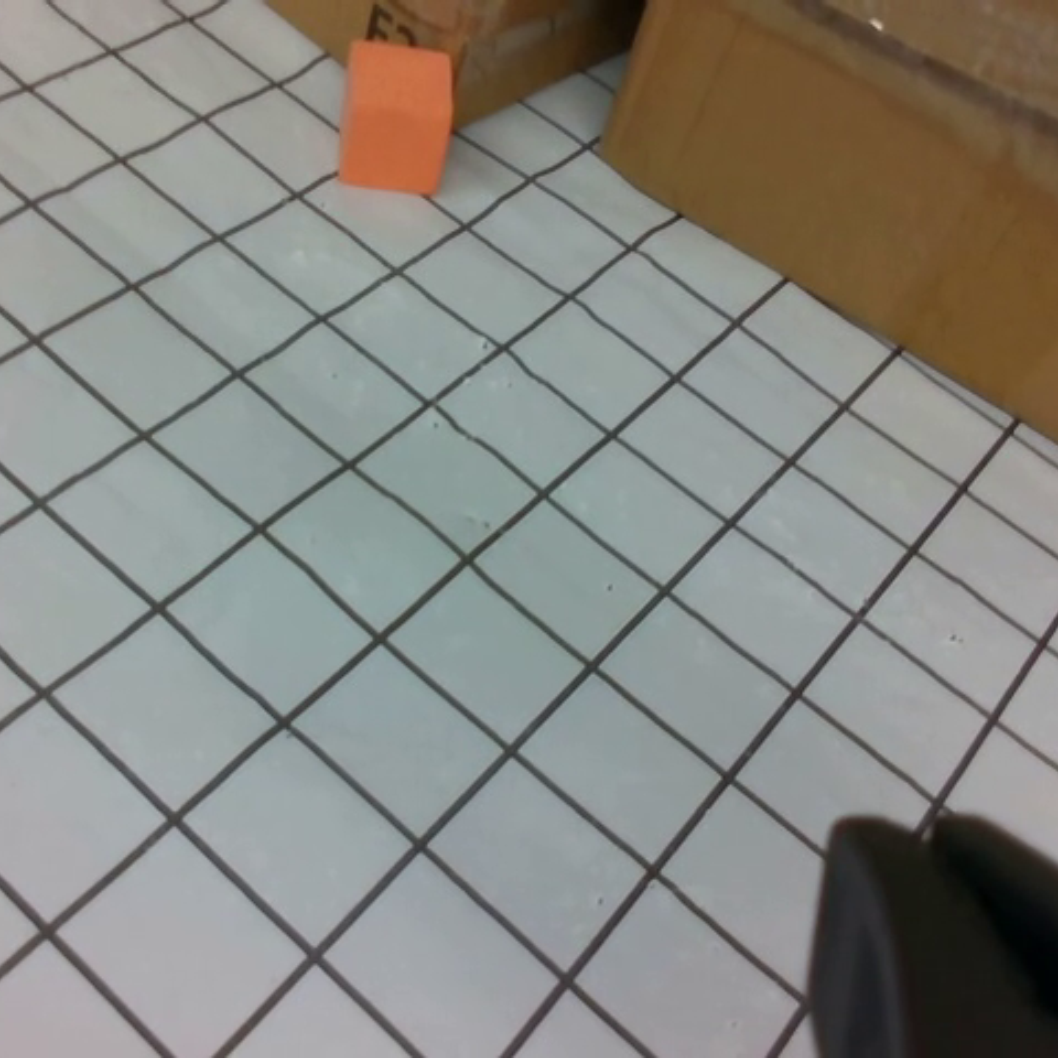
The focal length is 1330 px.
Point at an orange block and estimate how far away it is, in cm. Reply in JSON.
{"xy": [400, 87], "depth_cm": 46.8}
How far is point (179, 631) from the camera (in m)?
0.366
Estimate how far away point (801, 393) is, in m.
0.475
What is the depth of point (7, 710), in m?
0.343
